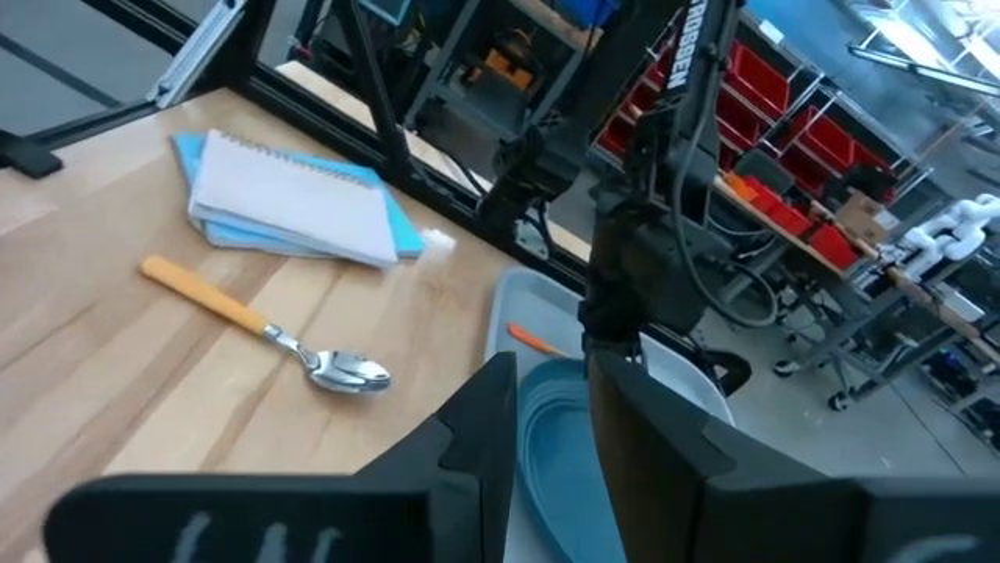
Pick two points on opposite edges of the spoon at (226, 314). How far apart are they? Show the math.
Real size ≈ 17.8 cm
Endpoints: (142, 273), (380, 390)
Size in pixels = √((380 - 142)² + (390 - 273)²) = 265 px
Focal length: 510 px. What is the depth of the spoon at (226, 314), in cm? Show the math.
Depth = focal length × real size / size in pixels = 510 × 17.8 / 265 = 34.3 cm
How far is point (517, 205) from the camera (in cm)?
63.1
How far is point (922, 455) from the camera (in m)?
3.711
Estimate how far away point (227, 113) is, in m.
0.529
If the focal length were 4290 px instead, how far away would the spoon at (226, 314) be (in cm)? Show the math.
Depth = focal length × real size / size in pixels = 4290 × 17.8 / 265 = 288.2 cm
